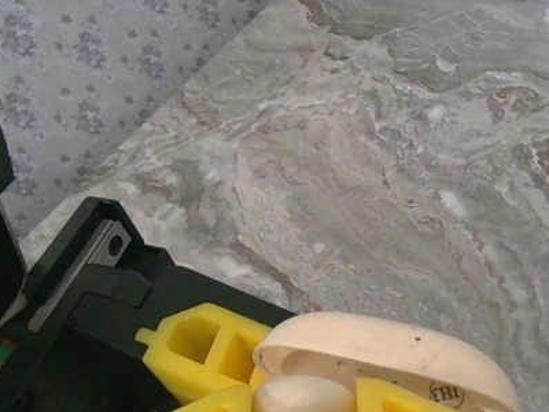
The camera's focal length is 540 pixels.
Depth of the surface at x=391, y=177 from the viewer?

The camera is 46.6 centimeters from the surface at x=391, y=177.

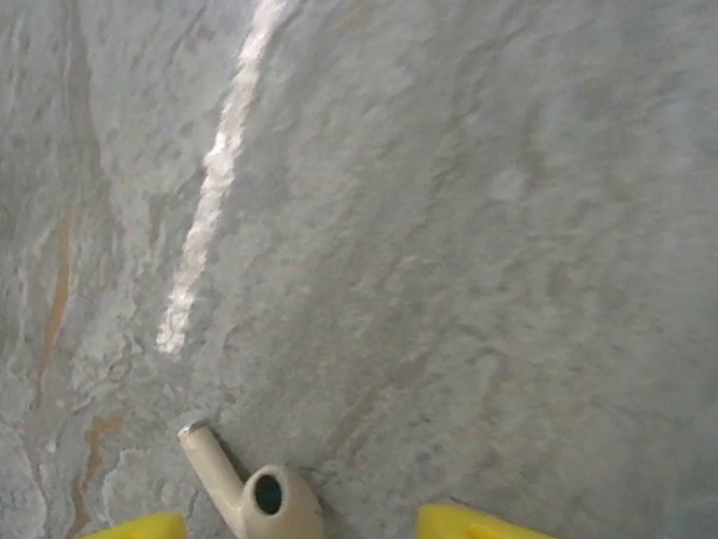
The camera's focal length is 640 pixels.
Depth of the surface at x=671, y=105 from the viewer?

The camera is 9.5 centimeters from the surface at x=671, y=105.

